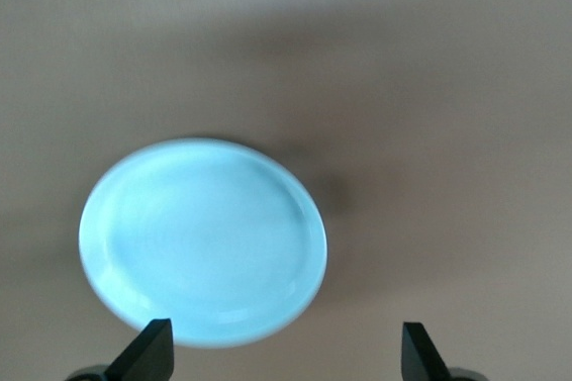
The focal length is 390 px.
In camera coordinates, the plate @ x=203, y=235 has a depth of 0.31 meters.
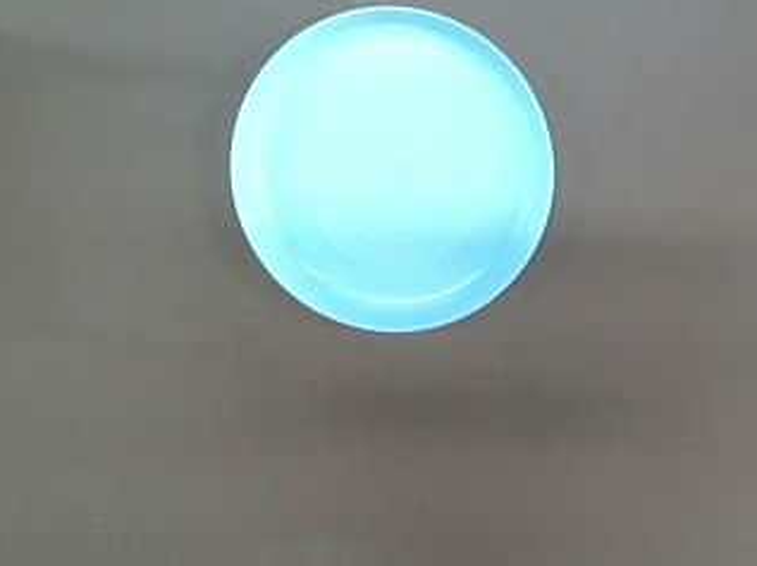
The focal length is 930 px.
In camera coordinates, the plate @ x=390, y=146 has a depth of 0.54 meters.
